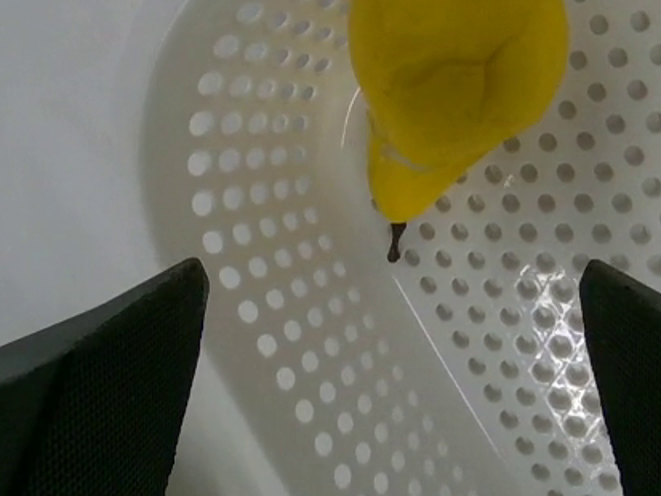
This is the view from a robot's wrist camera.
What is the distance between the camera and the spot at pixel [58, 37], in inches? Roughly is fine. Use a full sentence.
From the viewpoint of this photo, the spot at pixel [58, 37] is 12 in away.

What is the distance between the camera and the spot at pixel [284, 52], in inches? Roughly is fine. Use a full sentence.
From the viewpoint of this photo, the spot at pixel [284, 52] is 8 in away.

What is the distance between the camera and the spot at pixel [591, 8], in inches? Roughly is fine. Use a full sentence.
From the viewpoint of this photo, the spot at pixel [591, 8] is 7 in away.

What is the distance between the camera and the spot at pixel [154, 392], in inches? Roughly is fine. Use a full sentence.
From the viewpoint of this photo, the spot at pixel [154, 392] is 4 in away.

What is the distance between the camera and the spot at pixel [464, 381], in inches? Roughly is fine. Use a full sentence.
From the viewpoint of this photo, the spot at pixel [464, 381] is 9 in away.

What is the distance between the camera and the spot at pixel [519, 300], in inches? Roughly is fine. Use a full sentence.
From the viewpoint of this photo, the spot at pixel [519, 300] is 9 in away.

